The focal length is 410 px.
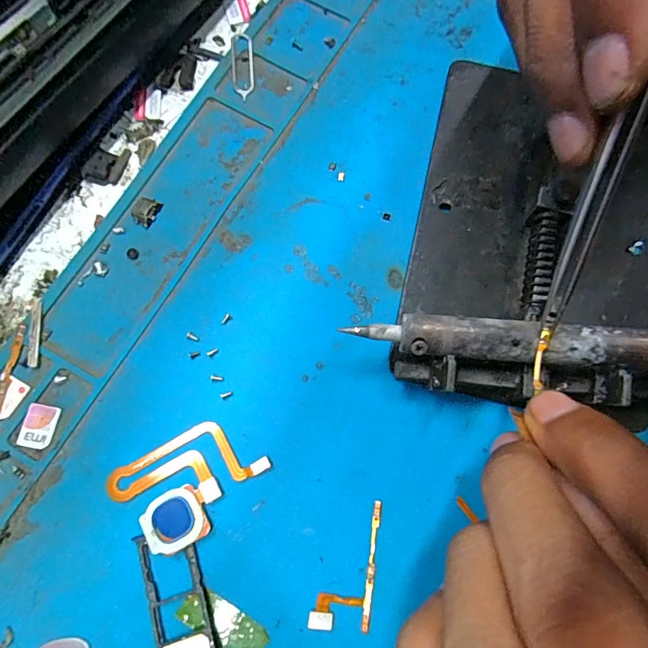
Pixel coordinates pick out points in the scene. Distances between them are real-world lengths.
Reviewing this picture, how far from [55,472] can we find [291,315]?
0.082m

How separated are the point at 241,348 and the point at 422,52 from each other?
5.08 inches

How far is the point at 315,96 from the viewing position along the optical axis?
15.6cm

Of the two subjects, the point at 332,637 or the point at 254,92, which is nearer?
the point at 332,637

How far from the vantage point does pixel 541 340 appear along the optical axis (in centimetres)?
10.3

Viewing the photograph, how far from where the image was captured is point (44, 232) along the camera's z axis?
0.147m

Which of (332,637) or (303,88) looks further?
(303,88)

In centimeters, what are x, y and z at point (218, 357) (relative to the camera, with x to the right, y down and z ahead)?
(-3.2, 1.1, 12.9)

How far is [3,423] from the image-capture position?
126 millimetres

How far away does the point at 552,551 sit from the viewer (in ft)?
0.187

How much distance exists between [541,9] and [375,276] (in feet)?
0.242

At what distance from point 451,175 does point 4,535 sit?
172 mm

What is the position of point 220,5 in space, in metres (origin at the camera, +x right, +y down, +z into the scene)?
(-0.039, -0.121, 0.172)

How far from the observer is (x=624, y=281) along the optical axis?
12.8 cm

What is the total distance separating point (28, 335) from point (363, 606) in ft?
0.413

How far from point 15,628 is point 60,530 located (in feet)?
0.083

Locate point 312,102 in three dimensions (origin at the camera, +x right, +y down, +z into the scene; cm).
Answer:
(-0.4, -7.9, 15.6)

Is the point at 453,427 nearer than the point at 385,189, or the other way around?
the point at 453,427

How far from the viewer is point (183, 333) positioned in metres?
0.131

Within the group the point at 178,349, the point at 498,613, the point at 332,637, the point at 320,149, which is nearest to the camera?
the point at 498,613

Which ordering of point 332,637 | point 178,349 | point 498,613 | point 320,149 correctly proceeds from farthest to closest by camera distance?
point 320,149, point 178,349, point 332,637, point 498,613

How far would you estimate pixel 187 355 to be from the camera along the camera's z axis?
12.9 centimetres

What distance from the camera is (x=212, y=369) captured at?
0.419 feet
